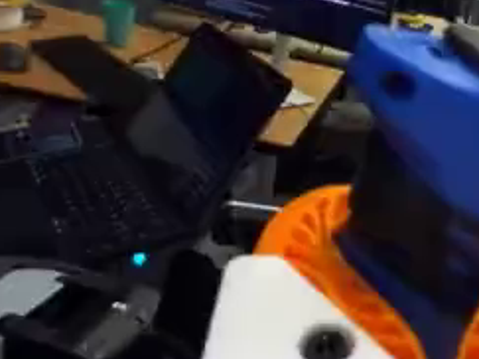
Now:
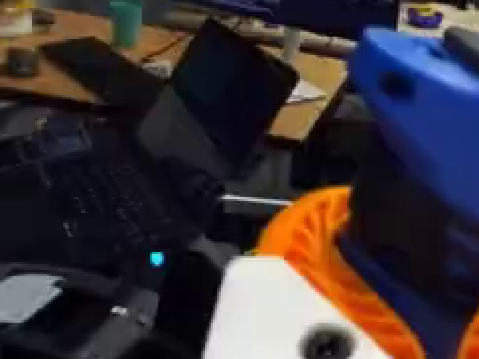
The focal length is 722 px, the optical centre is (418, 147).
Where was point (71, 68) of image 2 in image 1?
[61, 65]
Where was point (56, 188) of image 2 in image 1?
[46, 185]
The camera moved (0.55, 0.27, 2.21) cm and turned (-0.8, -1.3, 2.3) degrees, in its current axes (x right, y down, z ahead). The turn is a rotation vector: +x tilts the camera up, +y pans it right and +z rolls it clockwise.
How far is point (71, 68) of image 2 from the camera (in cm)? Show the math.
Match in image 1: (61, 65)
Lens distortion: small
With the camera's turn undone = (61, 65) rotated by (0.8, 1.3, -2.3) degrees = (77, 70)
Disparity in x = 77 - 71 = 6 px, too small to triangulate
Estimated depth ≈ 159.6 cm
